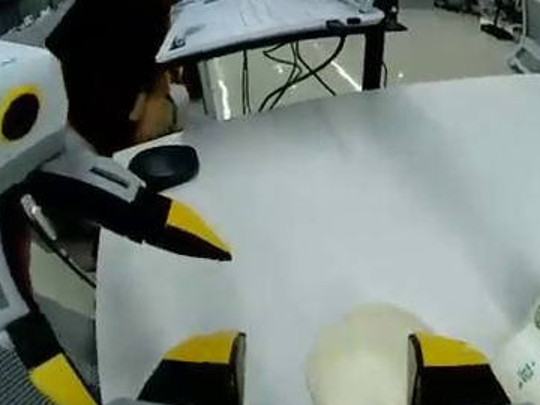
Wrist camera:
**Which is further into the scene, the point at (x=261, y=327) or the point at (x=291, y=395)?**
point at (x=261, y=327)

**depth from camera for the point at (x=402, y=116)
I need it in centimeters.**
42.7

**Please tell me the depth of the point at (x=408, y=126) as seen from the camera. I need it in centimeters.**
40.6

**What distance separates the point at (x=285, y=243) from the camera (centimeters)?**
29.9

**I'm wondering how far the point at (x=291, y=395) is from the point at (x=312, y=56). I need it in centimeters.**
254.5

**Which one is less deep in the scene, the point at (x=312, y=56) or the point at (x=435, y=275)?**
point at (x=435, y=275)

**how far the point at (x=261, y=327) from the point at (x=408, y=126)
I need it in centimeters.**
33.5

